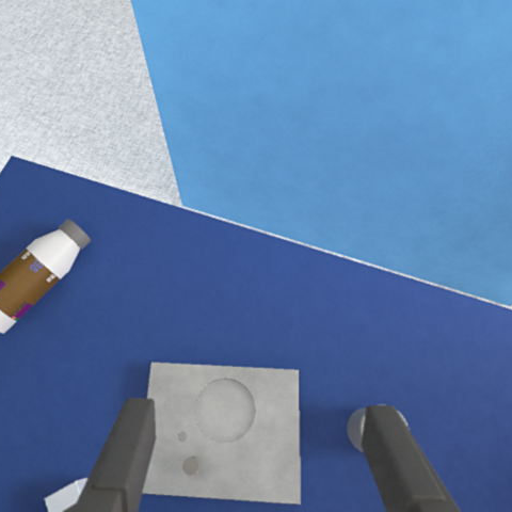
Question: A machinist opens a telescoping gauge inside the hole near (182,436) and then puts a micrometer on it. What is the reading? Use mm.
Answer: 8 millimetres

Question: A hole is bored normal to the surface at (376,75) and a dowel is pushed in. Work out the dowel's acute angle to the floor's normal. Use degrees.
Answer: 90 deg

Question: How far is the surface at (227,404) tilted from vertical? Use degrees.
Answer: 90 deg

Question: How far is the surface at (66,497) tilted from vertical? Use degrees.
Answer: 90 deg

